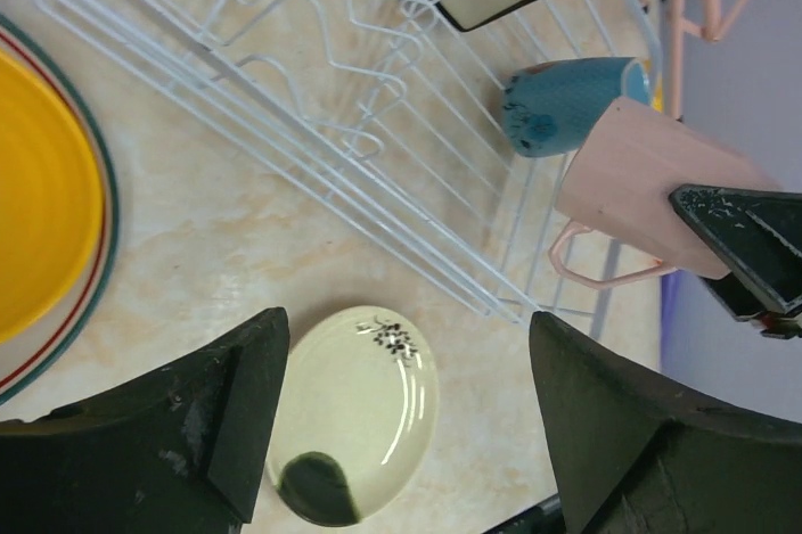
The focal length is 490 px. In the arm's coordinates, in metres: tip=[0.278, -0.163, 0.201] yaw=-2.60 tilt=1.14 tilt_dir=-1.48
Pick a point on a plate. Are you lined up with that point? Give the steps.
Plate: at (356, 419)
Going straight down, the gripper lands at: (186, 313)
Offset right in the image ~ 0.121 m
Offset up in the image ~ -0.078 m
Image right, in the arm's axes = (cos(yaw), sin(yaw)) = (cos(-2.60), sin(-2.60)) = (-0.857, -0.516)
Image up, in the arm's axes = (-sin(yaw), cos(yaw)) = (0.516, -0.857)
Move = offset right * image right + offset up * image up = 0.121 * (-0.857, -0.516) + (-0.078) * (0.516, -0.857) = (-0.144, 0.004) m
Goal = tip + move = (0.278, -0.163) + (-0.144, 0.004) = (0.134, -0.159) m
Length of the move = sqrt((-0.144)**2 + 0.004**2) = 0.144 m
Lined up (within 0.02 m)? 0.144 >= 0.02, so no
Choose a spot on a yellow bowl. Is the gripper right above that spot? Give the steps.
Yellow bowl: at (6, 175)
Going straight down, the gripper lands at: (186, 313)
Offset right in the image ~ -0.089 m
Offset up in the image ~ 0.058 m
Image right, in the arm's axes = (cos(yaw), sin(yaw)) = (cos(-2.60), sin(-2.60)) = (-0.857, -0.516)
Image up, in the arm's axes = (-sin(yaw), cos(yaw)) = (0.516, -0.857)
Move = offset right * image right + offset up * image up = -0.089 * (-0.857, -0.516) + 0.058 * (0.516, -0.857) = (0.106, -0.004) m
Goal = tip + move = (0.278, -0.163) + (0.106, -0.004) = (0.384, -0.167) m
Length of the move = sqrt(0.106**2 + (-0.004)**2) = 0.106 m
Lined up (within 0.02 m)? 0.106 >= 0.02, so no
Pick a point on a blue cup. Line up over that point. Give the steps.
Blue cup: at (559, 92)
Going straight down, the gripper lands at: (186, 313)
Offset right in the image ~ 0.253 m
Offset up in the image ~ 0.178 m
Image right, in the arm's axes = (cos(yaw), sin(yaw)) = (cos(-2.60), sin(-2.60)) = (-0.857, -0.516)
Image up, in the arm's axes = (-sin(yaw), cos(yaw)) = (0.516, -0.857)
Move = offset right * image right + offset up * image up = 0.253 * (-0.857, -0.516) + 0.178 * (0.516, -0.857) = (-0.125, -0.283) m
Goal = tip + move = (0.278, -0.163) + (-0.125, -0.283) = (0.153, -0.446) m
Length of the move = sqrt((-0.125)**2 + (-0.283)**2) = 0.309 m
Lined up to begin with (within 0.02 m)? 0.309 >= 0.02, so no
